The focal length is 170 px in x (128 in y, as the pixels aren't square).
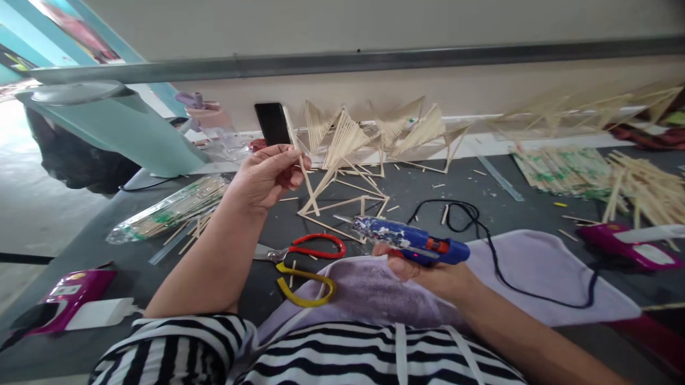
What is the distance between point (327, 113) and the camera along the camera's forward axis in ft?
1.761

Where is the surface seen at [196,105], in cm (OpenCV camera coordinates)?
(-32.7, -25.7, 35.6)

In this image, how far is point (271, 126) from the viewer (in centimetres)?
48.9

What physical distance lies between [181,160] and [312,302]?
0.546 m

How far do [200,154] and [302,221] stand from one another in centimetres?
41.8

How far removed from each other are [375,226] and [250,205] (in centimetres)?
14.9

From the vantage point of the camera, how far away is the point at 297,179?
0.649 ft

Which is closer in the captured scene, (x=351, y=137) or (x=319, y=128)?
(x=351, y=137)

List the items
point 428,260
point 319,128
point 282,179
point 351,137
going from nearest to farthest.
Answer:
point 428,260, point 282,179, point 351,137, point 319,128

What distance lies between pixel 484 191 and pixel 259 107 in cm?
66.3

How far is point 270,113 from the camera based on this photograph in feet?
1.555

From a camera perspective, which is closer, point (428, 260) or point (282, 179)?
point (428, 260)

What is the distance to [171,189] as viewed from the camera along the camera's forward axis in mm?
424

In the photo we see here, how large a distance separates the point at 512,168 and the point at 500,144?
0.142 metres

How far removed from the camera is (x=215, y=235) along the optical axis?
0.640 ft

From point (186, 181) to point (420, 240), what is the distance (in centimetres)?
58.8

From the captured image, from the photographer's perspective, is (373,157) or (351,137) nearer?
(351,137)

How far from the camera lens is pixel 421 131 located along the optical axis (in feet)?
1.538

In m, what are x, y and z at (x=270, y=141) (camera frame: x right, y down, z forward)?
(-0.226, -0.210, 0.514)

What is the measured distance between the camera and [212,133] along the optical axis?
1.349 feet

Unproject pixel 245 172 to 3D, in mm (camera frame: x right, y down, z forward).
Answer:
(-112, -30, 189)

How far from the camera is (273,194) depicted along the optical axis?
0.730ft

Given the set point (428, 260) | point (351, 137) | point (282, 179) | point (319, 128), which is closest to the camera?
point (428, 260)
